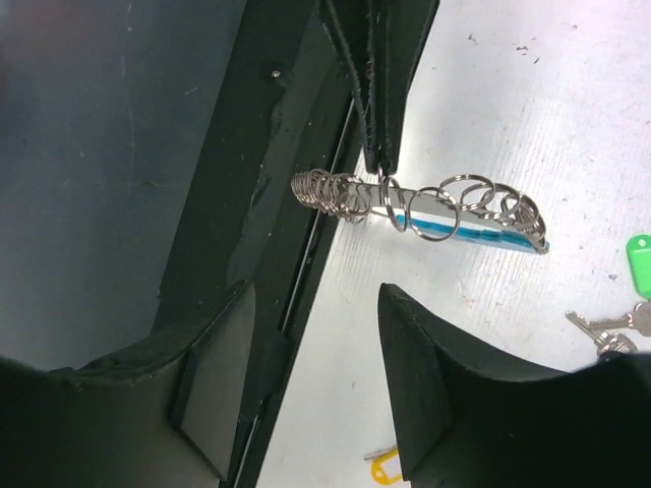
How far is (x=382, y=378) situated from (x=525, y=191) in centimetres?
19.6

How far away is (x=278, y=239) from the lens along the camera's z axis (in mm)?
377

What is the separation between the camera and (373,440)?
0.341 metres

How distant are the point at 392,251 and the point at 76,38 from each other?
0.437 metres

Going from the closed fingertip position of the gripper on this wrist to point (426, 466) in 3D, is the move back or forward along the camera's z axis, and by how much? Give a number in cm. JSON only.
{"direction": "back", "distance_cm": 6.9}

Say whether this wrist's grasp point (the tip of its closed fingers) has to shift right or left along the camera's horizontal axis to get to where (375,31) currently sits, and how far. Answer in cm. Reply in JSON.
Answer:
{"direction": "right", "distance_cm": 1.9}

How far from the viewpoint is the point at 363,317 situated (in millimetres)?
352

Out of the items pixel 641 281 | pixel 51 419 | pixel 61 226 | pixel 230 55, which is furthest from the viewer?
pixel 61 226

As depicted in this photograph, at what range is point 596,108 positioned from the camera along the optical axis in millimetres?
318

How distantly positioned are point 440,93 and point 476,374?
13.18 inches

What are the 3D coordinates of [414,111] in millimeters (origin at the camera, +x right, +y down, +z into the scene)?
(81, -117, 355)

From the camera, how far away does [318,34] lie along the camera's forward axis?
1.254 ft

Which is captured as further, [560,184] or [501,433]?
[560,184]

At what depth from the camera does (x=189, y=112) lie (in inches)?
16.22

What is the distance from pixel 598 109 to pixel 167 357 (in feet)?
1.214

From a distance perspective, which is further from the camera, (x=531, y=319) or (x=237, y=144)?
(x=237, y=144)

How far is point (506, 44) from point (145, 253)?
1.285ft

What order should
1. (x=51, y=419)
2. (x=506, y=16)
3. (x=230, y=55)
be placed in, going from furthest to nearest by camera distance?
(x=230, y=55)
(x=506, y=16)
(x=51, y=419)

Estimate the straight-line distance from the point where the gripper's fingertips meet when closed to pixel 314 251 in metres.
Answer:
0.221

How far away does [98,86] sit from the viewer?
44.5 cm

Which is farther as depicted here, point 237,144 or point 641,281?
point 237,144

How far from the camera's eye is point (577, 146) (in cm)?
31.9

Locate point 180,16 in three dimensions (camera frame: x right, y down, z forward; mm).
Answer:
(-153, -242, 425)

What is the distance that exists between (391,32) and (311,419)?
32.4cm

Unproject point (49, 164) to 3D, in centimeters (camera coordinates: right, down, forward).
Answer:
(-31.4, -9.0, 45.4)

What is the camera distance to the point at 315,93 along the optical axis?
1.242ft

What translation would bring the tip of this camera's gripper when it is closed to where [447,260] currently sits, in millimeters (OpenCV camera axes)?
(107, -3, 188)
